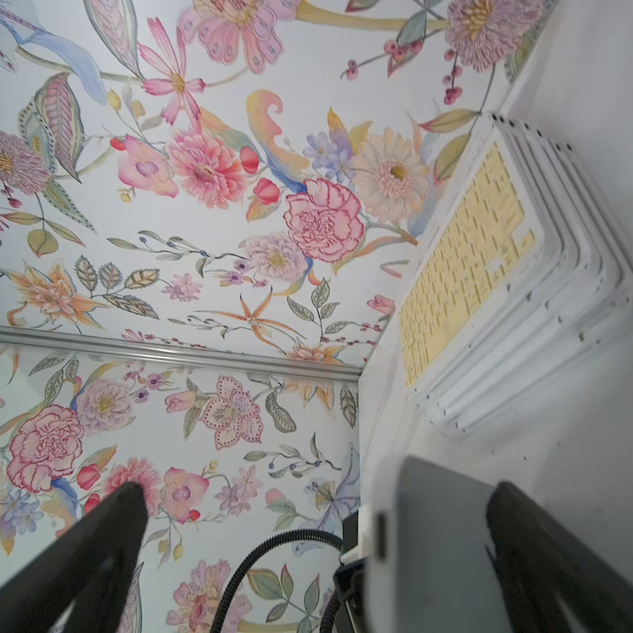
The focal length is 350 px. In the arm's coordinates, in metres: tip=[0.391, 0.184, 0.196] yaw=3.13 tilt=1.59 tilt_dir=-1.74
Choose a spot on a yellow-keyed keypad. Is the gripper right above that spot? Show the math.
Yellow-keyed keypad: pixel (479, 251)
Going straight down, the gripper lands: right of the image
Gap right in the image: about 0.049 m, ignoring height (the point only appears left of the landing spot because of the viewpoint)
Gap up in the image: about 0.211 m
Image right, in the arm's axes = (cos(yaw), sin(yaw)) = (cos(3.13), sin(3.13)) = (-1.000, 0.012)
Image up, in the arm's axes = (-sin(yaw), cos(yaw)) = (-0.012, -1.000)
Move = gap right * image right + gap up * image up = 0.049 * (-1.000, 0.012) + 0.211 * (-0.012, -1.000) = (-0.052, -0.210) m
Goal = tip + move = (0.391, 0.184) + (-0.052, -0.210) = (0.339, -0.026) m
Distance to move = sqrt((-0.052)^2 + (-0.210)^2) = 0.216 m
Lined up (within 0.02 m)? 0.216 >= 0.02, so no
